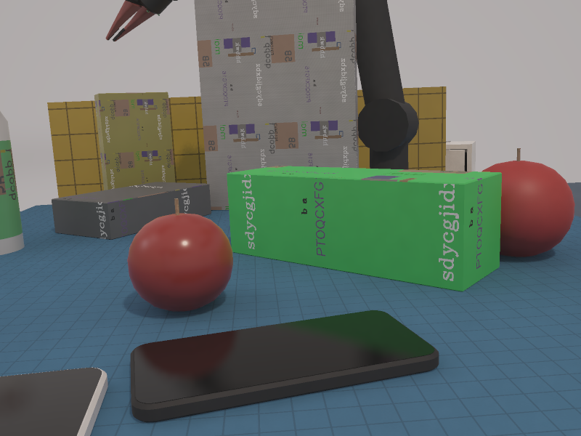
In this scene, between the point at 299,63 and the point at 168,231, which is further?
the point at 299,63

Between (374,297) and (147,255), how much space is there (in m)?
0.148

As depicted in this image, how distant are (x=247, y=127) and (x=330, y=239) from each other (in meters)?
0.326

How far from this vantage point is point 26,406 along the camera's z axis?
22.4cm

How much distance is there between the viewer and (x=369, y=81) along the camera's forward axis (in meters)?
0.752

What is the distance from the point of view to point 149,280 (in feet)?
1.073

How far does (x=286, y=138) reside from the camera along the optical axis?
2.323 ft

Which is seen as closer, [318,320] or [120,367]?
[120,367]

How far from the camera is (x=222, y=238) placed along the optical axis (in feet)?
1.137

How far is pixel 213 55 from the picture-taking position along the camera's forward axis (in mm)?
705

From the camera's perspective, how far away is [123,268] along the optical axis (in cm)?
46.5

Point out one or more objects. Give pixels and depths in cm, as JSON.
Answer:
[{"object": "box", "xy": [371, 221], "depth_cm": 40.3}, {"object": "phone", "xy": [272, 363], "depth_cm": 25.4}]

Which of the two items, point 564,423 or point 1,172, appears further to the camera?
point 1,172

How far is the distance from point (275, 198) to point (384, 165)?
0.341 meters

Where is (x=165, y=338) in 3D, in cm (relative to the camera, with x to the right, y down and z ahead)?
(-7.1, 6.8, 31.1)

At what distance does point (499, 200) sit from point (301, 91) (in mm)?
352

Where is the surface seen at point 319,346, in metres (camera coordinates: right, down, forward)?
(0.014, 0.063, 0.271)

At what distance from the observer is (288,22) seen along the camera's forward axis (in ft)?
2.235
